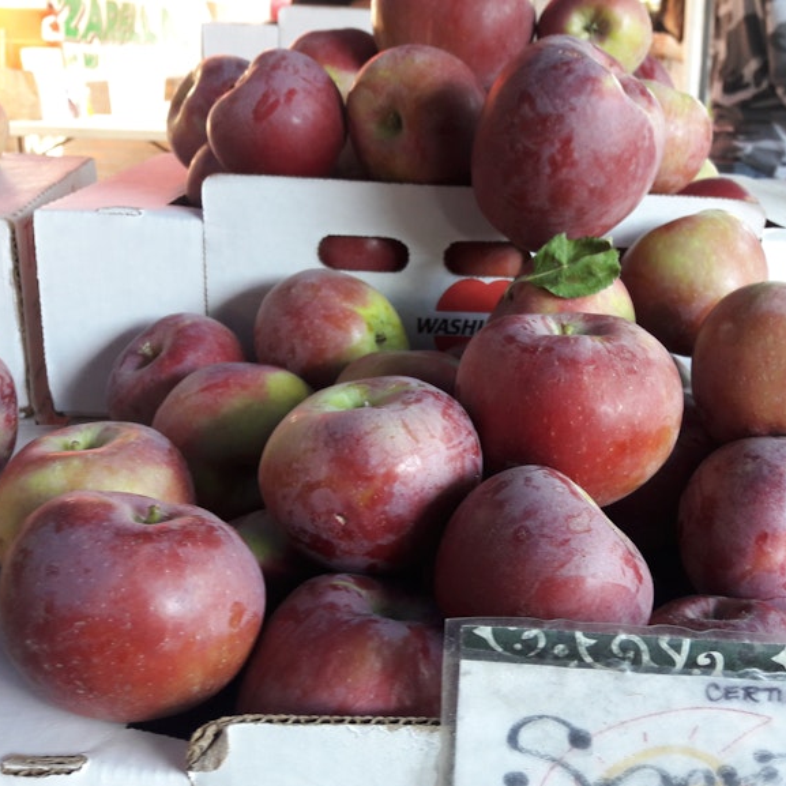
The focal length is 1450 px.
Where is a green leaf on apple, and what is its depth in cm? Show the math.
Location: (575, 266)
Edge pixels: (521, 277), (617, 262)
Span in the image = sqrt((617 - 521)^2 + (277 - 262)^2) = 97 px
Real span: about 3.8 cm
Distance = focal length * real span / span in the image = 1450 * 3.8 / 97 = 56.8 cm
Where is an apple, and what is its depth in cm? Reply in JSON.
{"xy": [127, 605], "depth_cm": 43.2}
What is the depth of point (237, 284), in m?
0.667
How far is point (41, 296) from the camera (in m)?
0.659
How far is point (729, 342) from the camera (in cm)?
53.0
